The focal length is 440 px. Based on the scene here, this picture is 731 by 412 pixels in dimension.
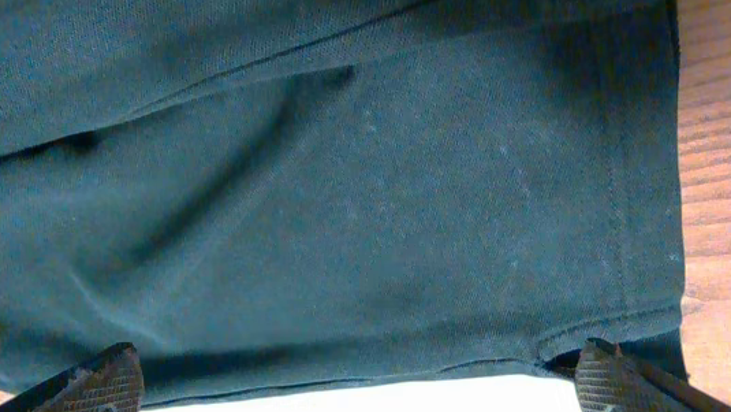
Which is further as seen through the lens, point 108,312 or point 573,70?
point 108,312

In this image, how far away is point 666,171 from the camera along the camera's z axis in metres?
0.14

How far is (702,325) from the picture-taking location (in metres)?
0.16

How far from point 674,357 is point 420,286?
10.0cm

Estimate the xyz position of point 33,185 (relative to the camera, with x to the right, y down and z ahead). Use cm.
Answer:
(-12.8, -0.8, 16.7)

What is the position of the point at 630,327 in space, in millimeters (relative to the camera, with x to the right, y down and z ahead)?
(97, 45, 163)

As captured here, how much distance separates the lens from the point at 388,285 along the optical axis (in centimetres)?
17.0

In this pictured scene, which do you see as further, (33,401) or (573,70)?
(573,70)

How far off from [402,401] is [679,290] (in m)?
0.12

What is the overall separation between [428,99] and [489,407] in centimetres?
13.3

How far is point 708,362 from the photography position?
0.17m

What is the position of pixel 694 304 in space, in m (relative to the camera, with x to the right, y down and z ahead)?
(0.117, 0.035, 0.158)

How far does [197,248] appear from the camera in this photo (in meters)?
0.17

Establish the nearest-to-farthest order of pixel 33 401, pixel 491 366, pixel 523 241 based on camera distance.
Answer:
pixel 33 401 → pixel 523 241 → pixel 491 366

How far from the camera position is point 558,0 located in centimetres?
12.6

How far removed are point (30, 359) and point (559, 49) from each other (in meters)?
0.27

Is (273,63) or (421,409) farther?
(421,409)

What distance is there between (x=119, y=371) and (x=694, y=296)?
0.18 meters

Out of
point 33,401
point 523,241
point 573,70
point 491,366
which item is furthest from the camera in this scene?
point 491,366

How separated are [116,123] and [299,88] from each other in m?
0.07

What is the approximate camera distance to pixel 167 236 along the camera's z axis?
0.566ft

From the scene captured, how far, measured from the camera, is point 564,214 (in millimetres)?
150

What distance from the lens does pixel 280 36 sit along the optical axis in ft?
0.45
